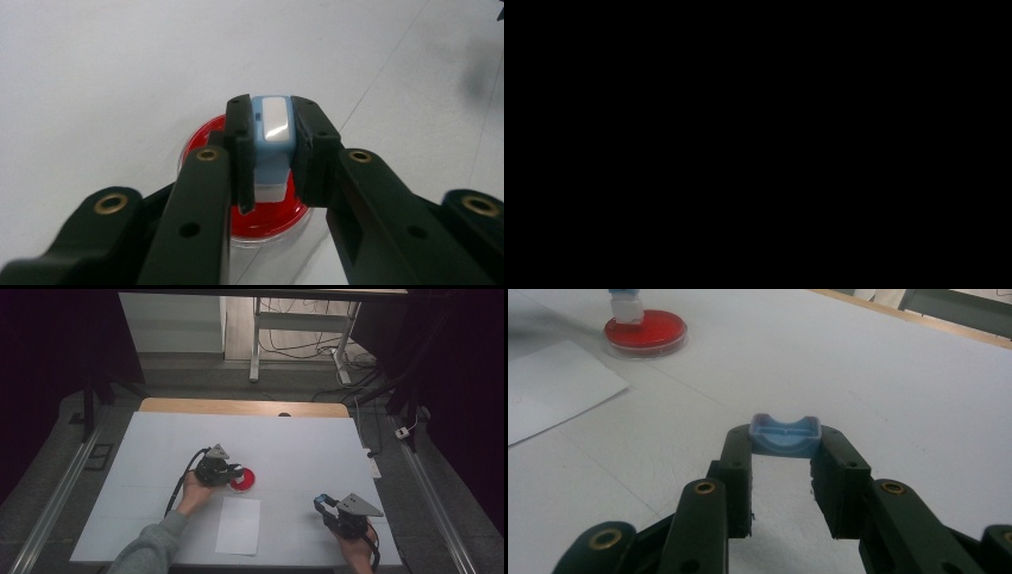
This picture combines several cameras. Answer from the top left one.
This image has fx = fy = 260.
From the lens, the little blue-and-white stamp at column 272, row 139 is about 0.095 m away.
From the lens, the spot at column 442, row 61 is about 0.246 m away.
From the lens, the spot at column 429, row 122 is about 0.201 m away.
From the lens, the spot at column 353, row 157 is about 0.078 m away.
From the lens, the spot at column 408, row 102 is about 0.209 m away.
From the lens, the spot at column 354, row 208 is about 0.067 m away.
